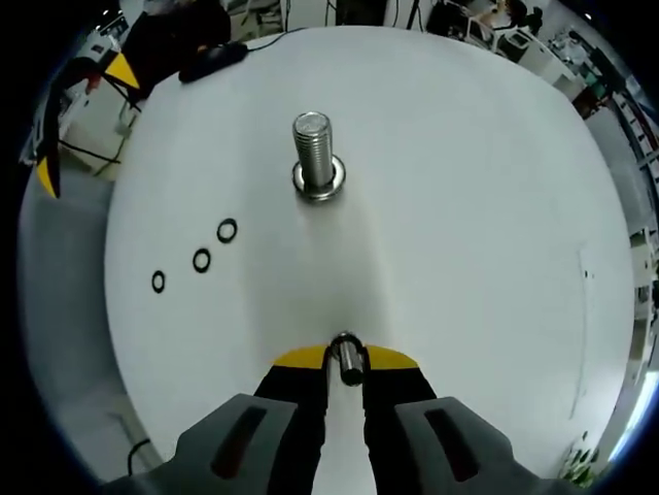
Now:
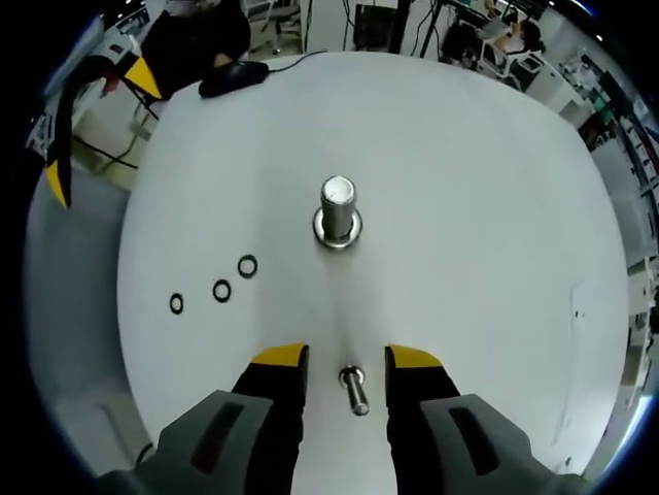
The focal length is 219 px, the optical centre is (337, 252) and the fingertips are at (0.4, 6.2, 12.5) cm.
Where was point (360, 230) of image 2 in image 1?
[344, 179]
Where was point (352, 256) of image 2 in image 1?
[336, 206]
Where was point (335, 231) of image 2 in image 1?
[315, 178]
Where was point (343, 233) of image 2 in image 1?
[325, 181]
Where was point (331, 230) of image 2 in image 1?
[310, 178]
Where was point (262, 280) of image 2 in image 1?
[243, 243]
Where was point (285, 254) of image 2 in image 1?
[266, 212]
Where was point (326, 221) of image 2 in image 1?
[305, 167]
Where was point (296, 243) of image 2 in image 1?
[276, 201]
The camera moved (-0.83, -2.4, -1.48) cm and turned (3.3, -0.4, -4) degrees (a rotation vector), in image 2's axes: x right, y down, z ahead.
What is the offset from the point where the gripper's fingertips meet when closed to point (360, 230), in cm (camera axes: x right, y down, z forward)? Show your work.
Match in image 1: (344, 179)
Lens distortion: small
With the camera's turn undone = (344, 179) rotated by (-3.3, 0.4, 4) degrees = (350, 193)
Shift in y = 193 − 230 = -37 px
Pixels from centre = 193 − 252 = -59 px
Depth = (focal length × move down − pixels from centre × move ahead) / shift = (219 × (-2.4) − (-59) × (-1.48)) / (-37) = (-525.6 − 87.32) / (-37) = -612.92 / (-37) = 16.6 cm
Right of the camera = (x − centre x) × depth / focal length = (360 − 337) × 16.6 / 219 = 1.7 cm
Down from the camera = (y − centre y) × depth / focal length = (230 − 252) × 16.6 / 219 = -1.7 cm
Offset = (right, down, depth) − fingertips = (1.7, -1.7, 16.6) − (0.4, 6.2, 12.5) = (1.3, -7.9, 4.1) cm
Between the fingers? no
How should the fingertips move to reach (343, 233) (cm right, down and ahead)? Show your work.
Match in image 1: (325, 181)
Lens distortion: small
With the camera's turn undone = (325, 181) rotated by (-3.3, 0.4, 4) degrees = (331, 194)
Shift in y = 194 − 233 = -39 px
Pixels from centre = 194 − 252 = -58 px
Depth = (focal length × move down − pixels from centre × move ahead) / shift = (219 × (-2.4) − (-58) × (-1.48)) / (-39) = (-525.6 − 85.84) / (-39) = -611.44 / (-39) = 15.7 cm
Right of the camera = (x − centre x) × depth / focal length = (343 − 337) × 15.7 / 219 = 0.4 cm
Down from the camera = (y − centre y) × depth / focal length = (233 − 252) × 15.7 / 219 = -1.4 cm
Offset = (right, down, depth) − fingertips = (0.4, -1.4, 15.7) − (0.4, 6.2, 12.5) = (0.0, -7.6, 3.2) cm
Between the fingers? no
